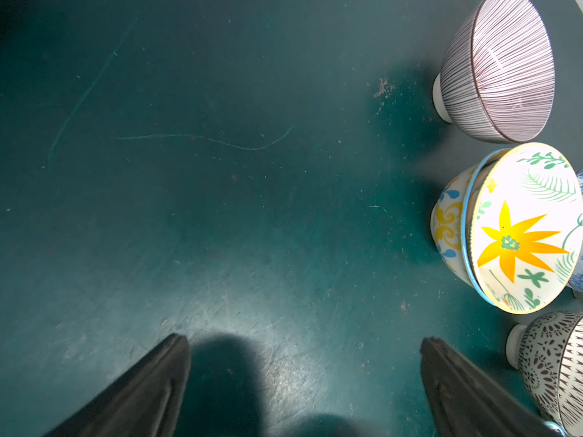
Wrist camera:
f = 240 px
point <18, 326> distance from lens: 13.2 cm
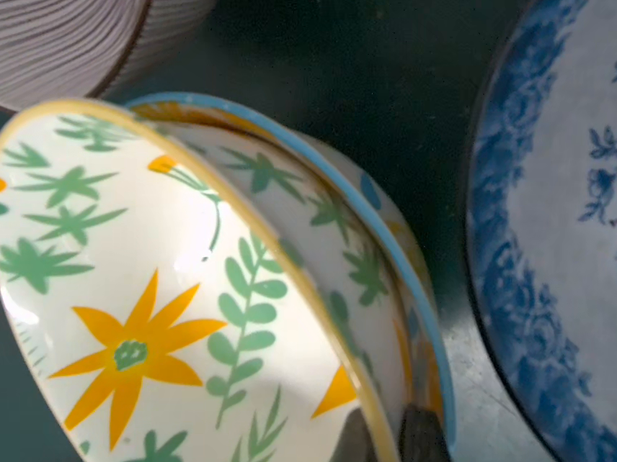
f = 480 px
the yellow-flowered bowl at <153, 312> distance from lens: 16.0 cm
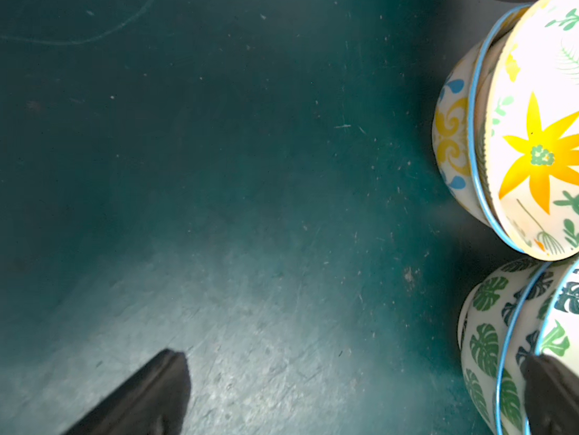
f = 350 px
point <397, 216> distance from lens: 19.0 cm
